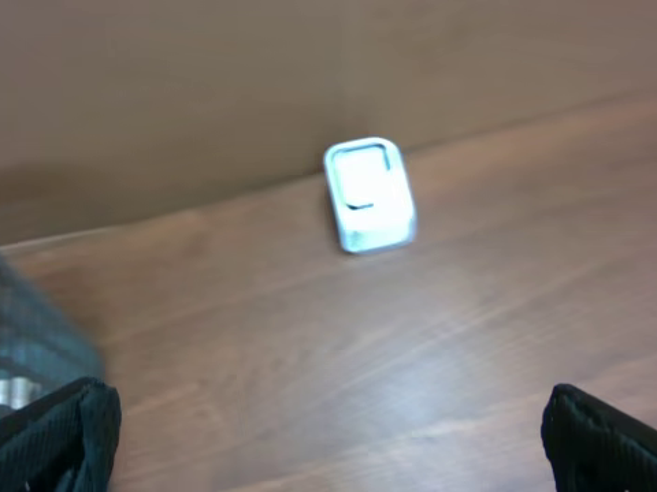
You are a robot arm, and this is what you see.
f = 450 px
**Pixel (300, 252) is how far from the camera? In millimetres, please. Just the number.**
600

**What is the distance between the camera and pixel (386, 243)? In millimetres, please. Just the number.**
582

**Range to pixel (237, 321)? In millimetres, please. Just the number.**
557

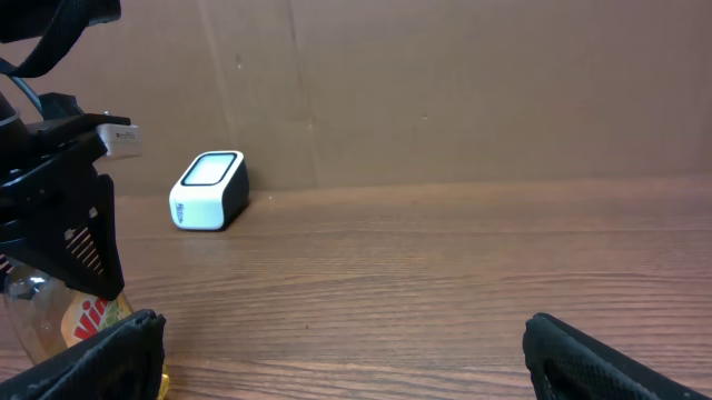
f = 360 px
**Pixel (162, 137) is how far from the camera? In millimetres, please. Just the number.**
660

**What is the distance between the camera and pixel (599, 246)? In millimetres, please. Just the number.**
419

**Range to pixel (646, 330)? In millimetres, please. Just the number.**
306

